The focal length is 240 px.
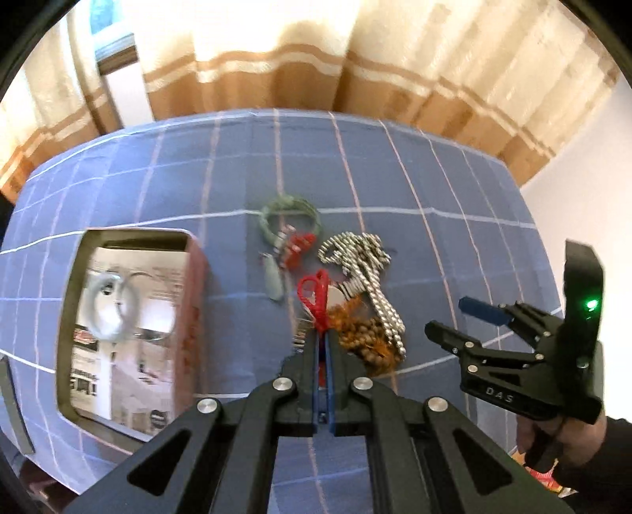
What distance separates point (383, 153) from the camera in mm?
325

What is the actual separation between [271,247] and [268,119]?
0.704ft

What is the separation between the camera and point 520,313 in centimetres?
17.1

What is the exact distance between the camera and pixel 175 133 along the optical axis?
0.273 m

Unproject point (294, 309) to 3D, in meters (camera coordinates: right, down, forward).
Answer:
(-0.022, 0.035, 0.225)

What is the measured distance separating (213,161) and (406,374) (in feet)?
1.104

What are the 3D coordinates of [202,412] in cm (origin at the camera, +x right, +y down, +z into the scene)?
(-3.6, 4.4, 6.1)

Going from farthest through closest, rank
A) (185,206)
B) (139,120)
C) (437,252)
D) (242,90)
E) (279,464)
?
(139,120) > (242,90) > (437,252) > (185,206) > (279,464)

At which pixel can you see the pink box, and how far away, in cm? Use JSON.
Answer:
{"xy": [130, 328], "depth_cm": 18.3}

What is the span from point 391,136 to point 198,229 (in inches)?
12.86

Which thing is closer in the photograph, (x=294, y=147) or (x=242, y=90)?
(x=294, y=147)

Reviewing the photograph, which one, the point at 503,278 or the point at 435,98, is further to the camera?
the point at 435,98

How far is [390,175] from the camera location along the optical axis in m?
0.311

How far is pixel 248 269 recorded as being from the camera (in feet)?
0.758

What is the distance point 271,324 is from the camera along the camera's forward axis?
0.216m

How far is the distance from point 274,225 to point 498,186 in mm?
460

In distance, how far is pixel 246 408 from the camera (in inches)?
2.59

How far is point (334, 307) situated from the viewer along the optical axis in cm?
22.0

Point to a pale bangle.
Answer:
(105, 308)
